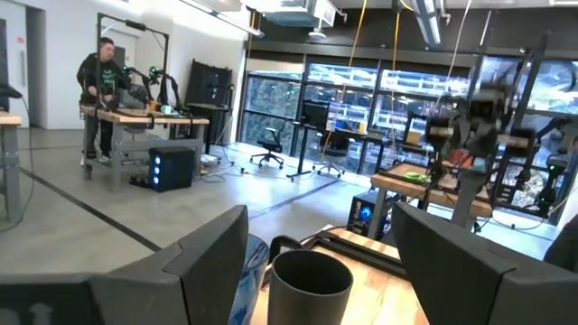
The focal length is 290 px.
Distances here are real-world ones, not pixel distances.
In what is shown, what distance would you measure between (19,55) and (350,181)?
5.289 meters

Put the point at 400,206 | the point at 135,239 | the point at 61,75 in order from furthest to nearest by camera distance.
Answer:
the point at 61,75 > the point at 135,239 > the point at 400,206

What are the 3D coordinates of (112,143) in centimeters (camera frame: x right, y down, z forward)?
(-190.8, -22.7, 308.8)

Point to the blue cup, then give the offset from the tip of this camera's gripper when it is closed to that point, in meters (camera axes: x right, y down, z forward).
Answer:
(255, 270), offset (-0.048, 0.088, 0.188)

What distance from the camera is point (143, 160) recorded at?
336.1 centimetres

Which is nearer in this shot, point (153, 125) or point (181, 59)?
point (153, 125)

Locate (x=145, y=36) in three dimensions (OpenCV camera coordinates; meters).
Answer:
(-2.333, -2.058, 4.634)

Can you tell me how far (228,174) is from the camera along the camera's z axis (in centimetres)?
433.9

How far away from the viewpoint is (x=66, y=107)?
4.475 m

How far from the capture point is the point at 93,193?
9.457ft

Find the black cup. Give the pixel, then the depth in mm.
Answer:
(310,284), 308 mm

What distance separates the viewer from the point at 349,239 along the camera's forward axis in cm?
103.6

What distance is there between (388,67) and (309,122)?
1642 millimetres

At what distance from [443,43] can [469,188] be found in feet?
15.044

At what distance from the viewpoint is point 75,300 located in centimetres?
3.6

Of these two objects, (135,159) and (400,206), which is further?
(135,159)

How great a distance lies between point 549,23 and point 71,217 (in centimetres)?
604.0

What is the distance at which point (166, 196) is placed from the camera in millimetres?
3155

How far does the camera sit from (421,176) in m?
2.175
